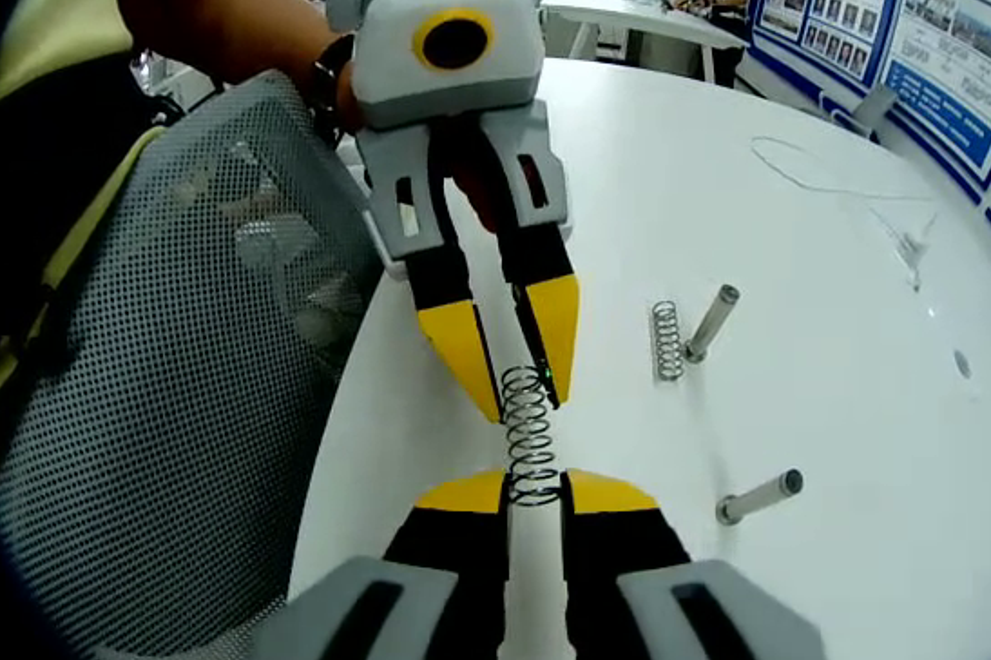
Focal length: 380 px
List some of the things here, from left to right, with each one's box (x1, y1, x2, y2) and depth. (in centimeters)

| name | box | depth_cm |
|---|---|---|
| black wristwatch | [308, 34, 355, 145] | 16.9 |
| metal pin | [683, 285, 741, 363] | 21.7 |
| metal pin | [716, 468, 804, 526] | 15.3 |

